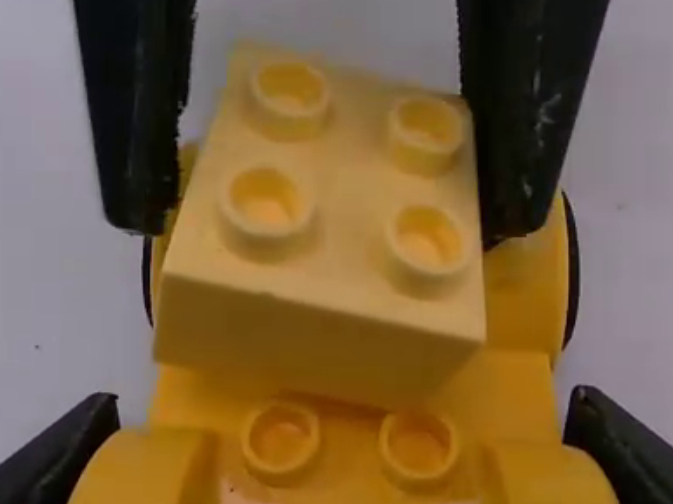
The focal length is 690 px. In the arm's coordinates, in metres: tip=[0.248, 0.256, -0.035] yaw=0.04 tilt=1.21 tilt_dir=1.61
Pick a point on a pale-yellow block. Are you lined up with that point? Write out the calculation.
Pale-yellow block: pixel (339, 190)
Where the gripper would land, going straight down: (345, 429)
Error right in the image ≈ -0.001 m
Error up in the image ≈ 0.011 m
Image right, in the arm's axes = (cos(yaw), sin(yaw)) = (cos(0.04), sin(0.04)) = (0.999, 0.040)
Image up, in the arm's axes = (-sin(yaw), cos(yaw)) = (-0.040, 0.999)
Move = error right * image right + error up * image up = -0.001 * (0.999, 0.040) + 0.011 * (-0.040, 0.999) = (-0.001, 0.011) m
Target = tip + move = (0.248, 0.256) + (-0.001, 0.011) = (0.247, 0.267) m
Length of the move = sqrt((-0.001)^2 + 0.011^2) = 0.011 m
Lined up (within 0.02 m)? 0.011 < 0.02, so yes
